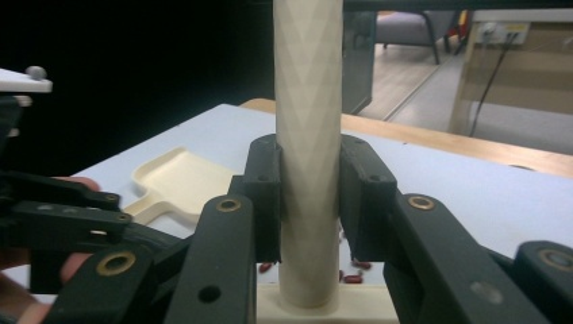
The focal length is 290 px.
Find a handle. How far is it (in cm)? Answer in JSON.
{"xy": [307, 135], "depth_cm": 8.9}
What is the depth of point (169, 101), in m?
0.812
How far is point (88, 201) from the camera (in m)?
0.157
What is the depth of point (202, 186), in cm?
39.7
